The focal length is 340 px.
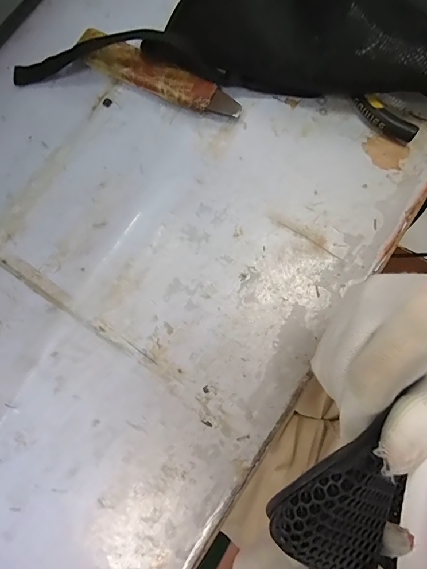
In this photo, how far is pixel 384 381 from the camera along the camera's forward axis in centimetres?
15.3

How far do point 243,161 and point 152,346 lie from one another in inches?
8.07

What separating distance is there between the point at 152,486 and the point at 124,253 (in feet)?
0.697

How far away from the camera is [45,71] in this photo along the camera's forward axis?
0.367 metres

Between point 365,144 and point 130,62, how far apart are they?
0.830 feet

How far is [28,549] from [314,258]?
0.355 meters

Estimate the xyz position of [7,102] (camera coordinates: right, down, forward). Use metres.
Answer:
(-0.219, -0.193, 0.366)

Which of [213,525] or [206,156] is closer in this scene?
[213,525]

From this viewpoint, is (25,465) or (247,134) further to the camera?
(247,134)

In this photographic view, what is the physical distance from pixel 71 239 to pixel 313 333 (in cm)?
25.1

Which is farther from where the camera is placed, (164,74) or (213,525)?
(164,74)

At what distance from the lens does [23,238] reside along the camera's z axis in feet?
1.111

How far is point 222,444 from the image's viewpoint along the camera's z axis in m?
0.294

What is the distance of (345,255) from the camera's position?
32.3 centimetres

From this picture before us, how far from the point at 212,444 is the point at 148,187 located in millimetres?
253

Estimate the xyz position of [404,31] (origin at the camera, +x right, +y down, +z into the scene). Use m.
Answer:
(0.168, -0.222, 0.300)

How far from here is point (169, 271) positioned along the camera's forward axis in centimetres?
32.7

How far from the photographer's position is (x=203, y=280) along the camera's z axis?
325mm

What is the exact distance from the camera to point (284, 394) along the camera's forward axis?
0.989 ft

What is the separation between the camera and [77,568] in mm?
280

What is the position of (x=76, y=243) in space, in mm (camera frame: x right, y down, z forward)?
(-136, -40, 337)
